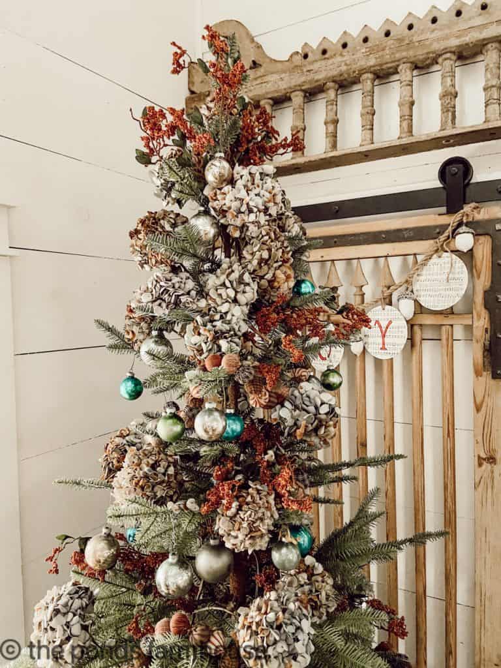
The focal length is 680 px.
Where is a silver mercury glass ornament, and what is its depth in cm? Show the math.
Position in the image: (173, 578)
Edges: (172, 600), (175, 554)
Size in the image = sqrt((175 - 172)^2 + (600 - 554)^2) = 46 px
Physical size ≈ 6.4 cm
Distance from the camera = focal length * physical size / size in the image = 680 * 6.4 / 46 = 94.6 cm
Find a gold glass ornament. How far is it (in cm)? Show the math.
Position in the image: (102, 550)
Edges: (95, 569), (109, 527)
Size in the image = sqrt((109 - 95)^2 + (569 - 527)^2) = 44 px
Physical size ≈ 6.8 cm
Distance from the camera = focal length * physical size / size in the image = 680 * 6.8 / 44 = 105.1 cm
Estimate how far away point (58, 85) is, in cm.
141.9
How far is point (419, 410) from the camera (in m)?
1.53
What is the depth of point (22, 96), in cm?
134.0
